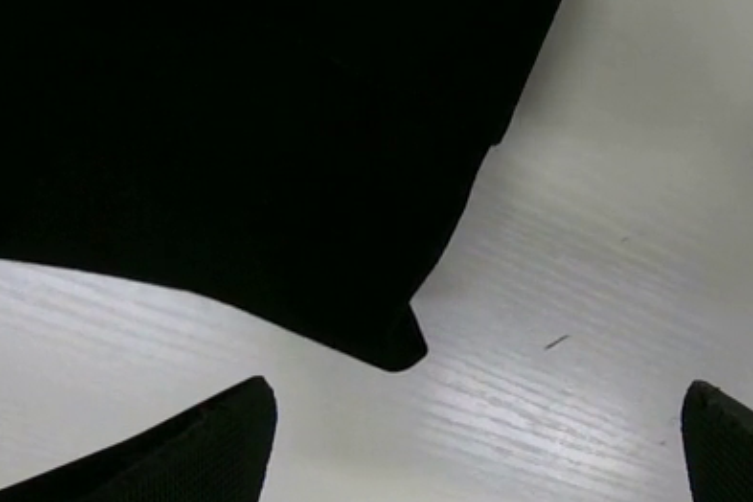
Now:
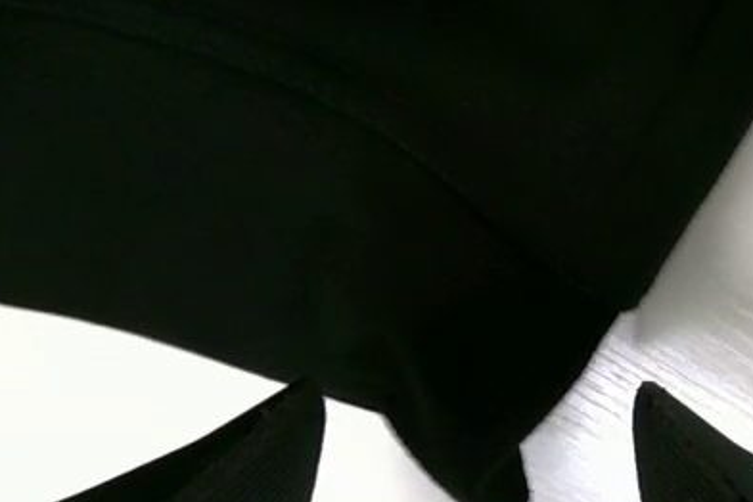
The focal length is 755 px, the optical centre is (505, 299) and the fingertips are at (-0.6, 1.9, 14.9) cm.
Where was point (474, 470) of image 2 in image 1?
[376, 336]
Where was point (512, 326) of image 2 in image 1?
[404, 195]
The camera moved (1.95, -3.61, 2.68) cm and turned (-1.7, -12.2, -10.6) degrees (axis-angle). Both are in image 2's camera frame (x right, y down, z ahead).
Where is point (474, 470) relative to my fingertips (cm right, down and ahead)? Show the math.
Match in image 1: (376, 336)
Lens distortion: small
Without the rotation = (376, 336) rotated by (1.7, 12.2, 10.6) degrees = (535, 304)
Shift in y = 304 - 470 = -166 px
Pixels from centre = 304 - 299 = 5 px
Depth = (focal length * move down - pixels from centre * move ahead) / shift = (755 * (-3.61) - 5 * 2.68) / (-166) = (-2725.55 - 13.4) / (-166) = -2738.95 / (-166) = 16.5 cm
Right of the camera = (x - centre x) * depth / focal length = (474 - 505) * 16.5 / 755 = -0.7 cm
Down from the camera = (y - centre y) * depth / focal length = (470 - 299) * 16.5 / 755 = 3.7 cm
Offset = (right, down, depth) - fingertips = (-0.7, 3.7, 16.5) - (-0.6, 1.9, 14.9) = (-0.1, 1.8, 1.6) cm
Is that point where the fingertips would close? no
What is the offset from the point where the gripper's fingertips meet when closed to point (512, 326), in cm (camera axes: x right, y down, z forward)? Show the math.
Match in image 1: (404, 195)
Lens distortion: small
Without the rotation = (404, 195) rotated by (1.7, 12.2, 10.6) degrees = (587, 170)
Shift in y = 170 - 326 = -156 px
Pixels from centre = 170 - 299 = -129 px
Depth = (focal length * move down - pixels from centre * move ahead) / shift = (755 * (-3.61) - (-129) * 2.68) / (-156) = (-2725.55 - (-345.72)) / (-156) = -2379.83 / (-156) = 15.3 cm
Right of the camera = (x - centre x) * depth / focal length = (512 - 505) * 15.3 / 755 = 0.1 cm
Down from the camera = (y - centre y) * depth / focal length = (326 - 299) * 15.3 / 755 = 0.5 cm
Offset = (right, down, depth) - fingertips = (0.1, 0.5, 15.3) - (-0.6, 1.9, 14.9) = (0.7, -1.4, 0.4) cm
Is that point where the fingertips would close? maybe
